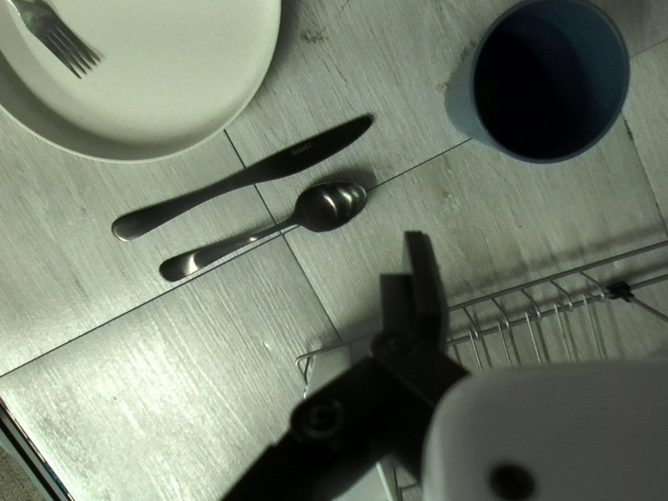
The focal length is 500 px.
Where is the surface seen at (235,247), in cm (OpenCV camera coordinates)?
(-8.5, -0.3, 44.4)

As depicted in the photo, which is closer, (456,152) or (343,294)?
(456,152)

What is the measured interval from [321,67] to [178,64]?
115 millimetres

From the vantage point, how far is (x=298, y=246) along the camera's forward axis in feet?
1.456

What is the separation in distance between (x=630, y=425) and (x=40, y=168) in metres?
0.480

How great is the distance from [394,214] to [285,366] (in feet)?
0.568

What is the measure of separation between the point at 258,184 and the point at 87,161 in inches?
5.69

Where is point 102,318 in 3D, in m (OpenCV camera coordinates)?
(-0.207, 0.061, 0.467)

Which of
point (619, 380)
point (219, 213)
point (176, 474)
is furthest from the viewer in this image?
point (176, 474)

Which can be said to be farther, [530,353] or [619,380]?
[530,353]

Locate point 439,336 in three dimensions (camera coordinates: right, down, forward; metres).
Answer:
(0.024, 0.020, 0.114)

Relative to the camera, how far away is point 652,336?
0.448 meters

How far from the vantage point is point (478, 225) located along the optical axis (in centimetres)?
43.3

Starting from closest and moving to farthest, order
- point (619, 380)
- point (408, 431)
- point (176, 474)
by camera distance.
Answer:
1. point (619, 380)
2. point (408, 431)
3. point (176, 474)

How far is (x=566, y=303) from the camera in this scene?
444mm

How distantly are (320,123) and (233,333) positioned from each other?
0.204 metres

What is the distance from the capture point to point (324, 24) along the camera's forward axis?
404 mm

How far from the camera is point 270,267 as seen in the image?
0.449 meters

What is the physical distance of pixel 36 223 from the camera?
17.73 inches

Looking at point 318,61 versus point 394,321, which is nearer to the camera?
point 394,321

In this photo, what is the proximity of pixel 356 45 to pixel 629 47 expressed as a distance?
8.89 inches

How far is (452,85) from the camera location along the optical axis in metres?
0.369

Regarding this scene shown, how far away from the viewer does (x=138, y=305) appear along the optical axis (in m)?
0.464
